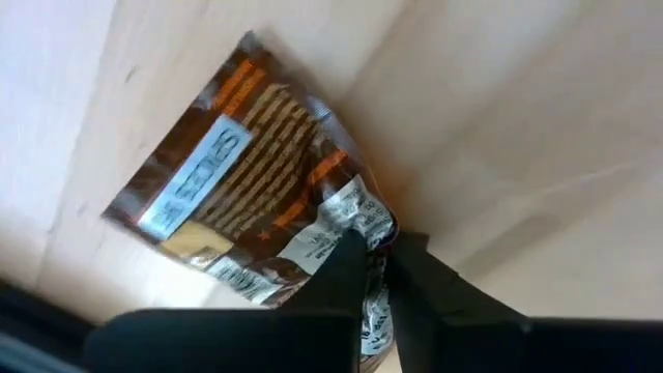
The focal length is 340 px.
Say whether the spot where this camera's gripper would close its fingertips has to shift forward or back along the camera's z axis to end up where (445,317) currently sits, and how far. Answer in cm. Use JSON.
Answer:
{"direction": "back", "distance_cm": 5.3}

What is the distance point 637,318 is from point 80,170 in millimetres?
203

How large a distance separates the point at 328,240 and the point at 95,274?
108mm

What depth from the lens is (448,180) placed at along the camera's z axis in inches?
3.99

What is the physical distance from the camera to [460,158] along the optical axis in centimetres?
9.7

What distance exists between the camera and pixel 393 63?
0.087 m

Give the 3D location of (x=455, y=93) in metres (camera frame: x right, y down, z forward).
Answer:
(0.032, -0.026, 0.089)

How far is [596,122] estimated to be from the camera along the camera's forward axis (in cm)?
8.8

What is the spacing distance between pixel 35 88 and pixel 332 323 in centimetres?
12.4

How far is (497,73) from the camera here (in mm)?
85

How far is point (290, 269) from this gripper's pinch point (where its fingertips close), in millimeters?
27

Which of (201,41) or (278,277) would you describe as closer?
(201,41)

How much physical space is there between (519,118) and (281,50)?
6.7cm

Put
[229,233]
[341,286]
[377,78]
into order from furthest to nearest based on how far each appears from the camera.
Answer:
[229,233] → [377,78] → [341,286]

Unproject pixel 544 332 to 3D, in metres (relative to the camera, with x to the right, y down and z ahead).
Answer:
(0.022, 0.015, 0.034)

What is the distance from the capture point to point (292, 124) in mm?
95

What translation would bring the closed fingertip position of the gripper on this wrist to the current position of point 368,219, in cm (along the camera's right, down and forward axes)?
(0.0, -1.1, -1.0)

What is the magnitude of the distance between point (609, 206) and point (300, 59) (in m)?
0.100

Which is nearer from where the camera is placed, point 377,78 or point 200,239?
point 377,78

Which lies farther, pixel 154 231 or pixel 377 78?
pixel 154 231

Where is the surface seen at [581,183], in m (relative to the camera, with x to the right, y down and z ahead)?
(0.072, -0.002, 0.097)

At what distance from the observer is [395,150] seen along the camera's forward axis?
99 mm

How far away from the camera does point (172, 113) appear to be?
102 mm

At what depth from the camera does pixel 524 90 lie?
8.6 centimetres

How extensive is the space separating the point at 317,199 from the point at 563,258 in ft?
0.273

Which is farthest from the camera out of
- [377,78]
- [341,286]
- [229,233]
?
[229,233]

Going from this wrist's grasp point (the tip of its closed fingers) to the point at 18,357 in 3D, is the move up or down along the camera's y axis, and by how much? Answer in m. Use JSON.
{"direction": "down", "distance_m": 0.062}
